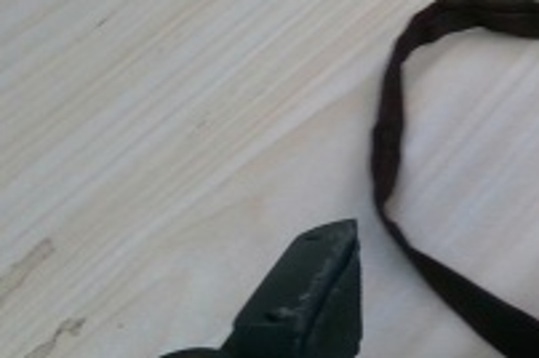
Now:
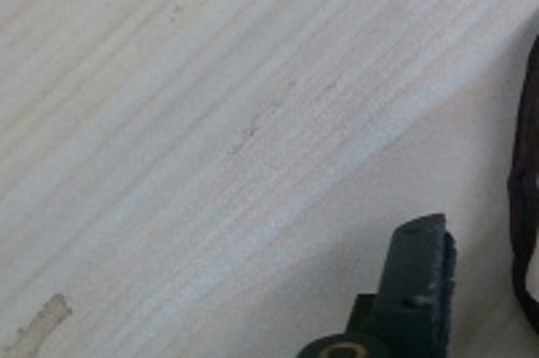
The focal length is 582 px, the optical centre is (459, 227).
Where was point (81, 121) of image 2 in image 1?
[83, 122]
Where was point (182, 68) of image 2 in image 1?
[159, 85]
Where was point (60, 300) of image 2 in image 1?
[47, 243]
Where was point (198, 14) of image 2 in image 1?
[174, 52]
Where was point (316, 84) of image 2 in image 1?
[250, 91]
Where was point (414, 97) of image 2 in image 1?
[318, 96]
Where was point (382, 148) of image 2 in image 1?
[293, 129]
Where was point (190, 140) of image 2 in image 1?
[158, 130]
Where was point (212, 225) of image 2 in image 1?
[165, 186]
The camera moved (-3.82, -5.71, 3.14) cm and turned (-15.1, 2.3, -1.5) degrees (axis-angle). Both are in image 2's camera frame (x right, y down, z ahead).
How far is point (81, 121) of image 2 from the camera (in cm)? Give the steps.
Match in image 1: (83, 122)
Lens distortion: small
With the camera's turn undone = (83, 122) rotated by (15.1, -2.3, 1.5) degrees = (17, -66)
Disparity in y = -66 − 121 = -187 px
Pixels from centre = -66 − 227 = -293 px
Depth = (focal length × move down − pixels from centre × move ahead) / disparity = (582 × (-5.71) − (-293) × 3.14) / (-187) = (-3323.22 − (-920.02)) / (-187) = -2403.2 / (-187) = 12.9 cm
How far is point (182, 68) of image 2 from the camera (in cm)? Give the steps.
Match in image 1: (159, 85)
Lens distortion: small
With the camera's turn undone = (159, 85) rotated by (15.1, -2.3, 1.5) degrees = (99, -109)
Disparity in y = -109 − 68 = -177 px
Pixels from centre = -109 − 227 = -336 px
Depth = (focal length × move down − pixels from centre × move ahead) / disparity = (582 × (-5.71) − (-336) × 3.14) / (-177) = (-3323.22 − (-1055.04)) / (-177) = -2268.18 / (-177) = 12.8 cm
